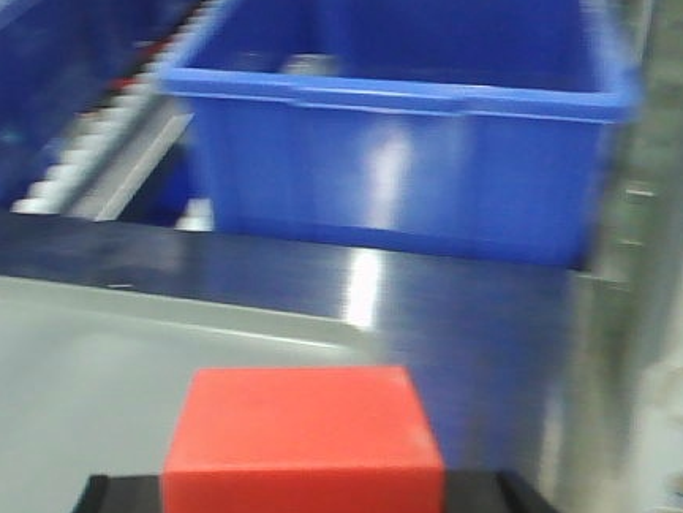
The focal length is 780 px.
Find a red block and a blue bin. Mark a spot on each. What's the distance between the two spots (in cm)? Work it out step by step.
Red block: at (305, 474), depth ≈ 9.3 cm
Blue bin: at (446, 127), depth ≈ 57.1 cm
Difference in the image plane ≈ 18.6 cm
Depth difference = 57.1 - 9.3 = 47.8 cm
Distance = √(difference in the image plane² + depth difference²) = √(18.6² + 47.8²) = 51.3 cm
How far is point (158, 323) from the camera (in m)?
0.535
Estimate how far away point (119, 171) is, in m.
0.767
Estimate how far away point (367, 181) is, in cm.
61.5
